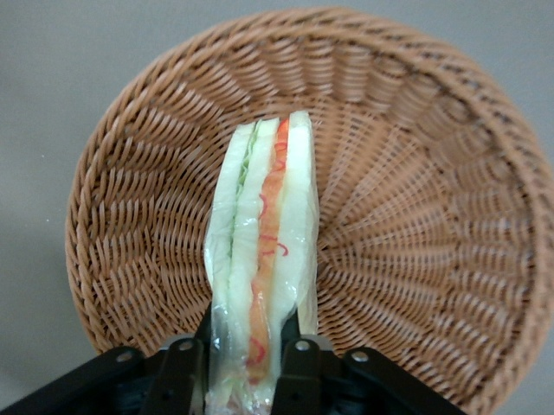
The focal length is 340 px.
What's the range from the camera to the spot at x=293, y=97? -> ~219 mm
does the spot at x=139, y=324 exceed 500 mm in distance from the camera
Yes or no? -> no
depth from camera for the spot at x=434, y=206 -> ~227 mm
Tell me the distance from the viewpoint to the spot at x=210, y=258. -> ~147 mm
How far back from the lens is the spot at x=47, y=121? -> ~249 mm
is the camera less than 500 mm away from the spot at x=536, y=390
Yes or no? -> yes
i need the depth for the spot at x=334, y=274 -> ~244 mm
